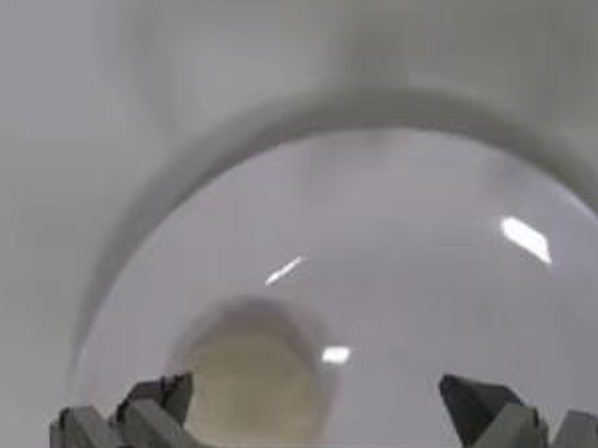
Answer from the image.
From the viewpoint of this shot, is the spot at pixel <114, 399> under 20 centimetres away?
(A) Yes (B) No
B
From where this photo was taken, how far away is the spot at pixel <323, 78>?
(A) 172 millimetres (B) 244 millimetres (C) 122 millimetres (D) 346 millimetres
D
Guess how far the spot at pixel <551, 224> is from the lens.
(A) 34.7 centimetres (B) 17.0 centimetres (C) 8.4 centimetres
A
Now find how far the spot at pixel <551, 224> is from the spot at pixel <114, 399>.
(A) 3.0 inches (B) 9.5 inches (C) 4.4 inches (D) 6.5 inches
B
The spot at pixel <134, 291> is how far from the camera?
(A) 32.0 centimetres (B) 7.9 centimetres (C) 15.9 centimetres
A
